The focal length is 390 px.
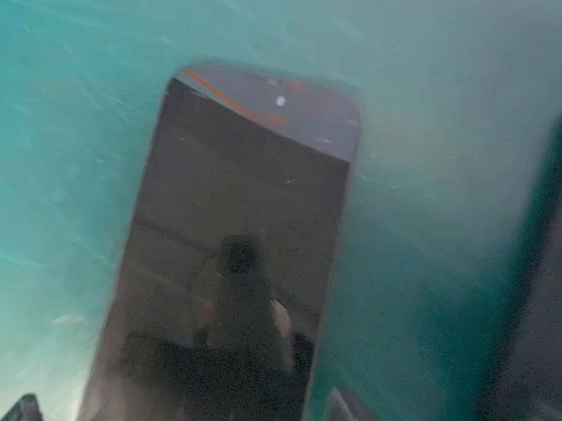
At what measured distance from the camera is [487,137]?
0.167 m

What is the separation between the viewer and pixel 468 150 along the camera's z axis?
165 mm

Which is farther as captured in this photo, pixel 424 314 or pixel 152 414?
pixel 424 314

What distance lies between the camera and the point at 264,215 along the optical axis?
0.143 meters

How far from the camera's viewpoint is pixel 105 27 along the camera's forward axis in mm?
155

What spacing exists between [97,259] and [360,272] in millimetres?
96

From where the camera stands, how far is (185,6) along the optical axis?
161mm

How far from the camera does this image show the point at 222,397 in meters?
0.130

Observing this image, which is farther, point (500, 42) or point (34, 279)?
point (500, 42)

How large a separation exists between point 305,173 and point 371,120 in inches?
1.33

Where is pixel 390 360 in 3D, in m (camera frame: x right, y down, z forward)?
(0.034, 0.047, 0.148)

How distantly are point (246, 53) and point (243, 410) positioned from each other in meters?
0.124

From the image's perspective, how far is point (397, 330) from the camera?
150 mm

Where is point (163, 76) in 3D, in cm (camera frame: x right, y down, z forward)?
(-4.8, -5.1, 15.4)

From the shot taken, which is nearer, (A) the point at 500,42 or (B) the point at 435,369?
(B) the point at 435,369

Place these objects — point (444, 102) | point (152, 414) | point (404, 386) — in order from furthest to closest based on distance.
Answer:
point (444, 102) > point (404, 386) > point (152, 414)

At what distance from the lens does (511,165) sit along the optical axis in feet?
0.544

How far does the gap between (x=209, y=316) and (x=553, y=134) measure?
0.443 feet

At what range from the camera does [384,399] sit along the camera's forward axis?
0.145 m

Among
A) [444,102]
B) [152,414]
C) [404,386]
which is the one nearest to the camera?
[152,414]

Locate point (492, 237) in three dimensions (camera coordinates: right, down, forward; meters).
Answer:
(0.068, 0.009, 0.160)

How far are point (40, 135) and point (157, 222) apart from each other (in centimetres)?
6.2
